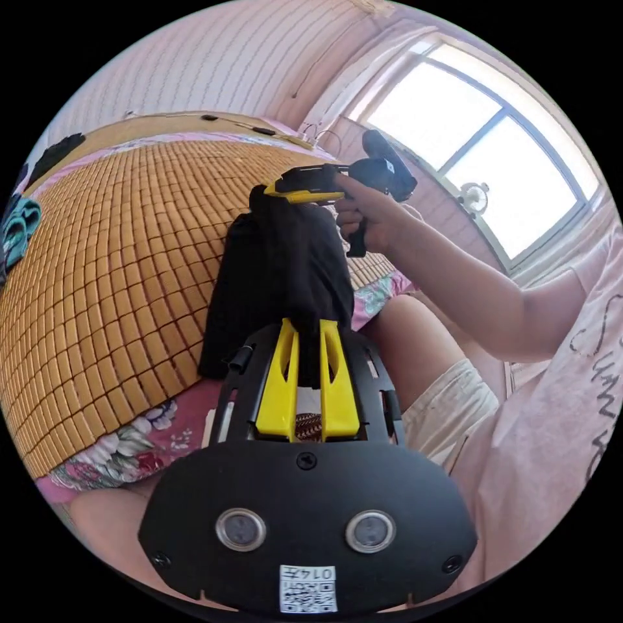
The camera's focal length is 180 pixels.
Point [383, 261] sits 18.4 in from the camera.
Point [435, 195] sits 38.0 in from the camera.
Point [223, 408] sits 2.5 in from the camera.
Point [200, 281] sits 8.1 in from the camera.
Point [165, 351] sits 6.0 in from the camera.
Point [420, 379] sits 9.7 in from the camera.
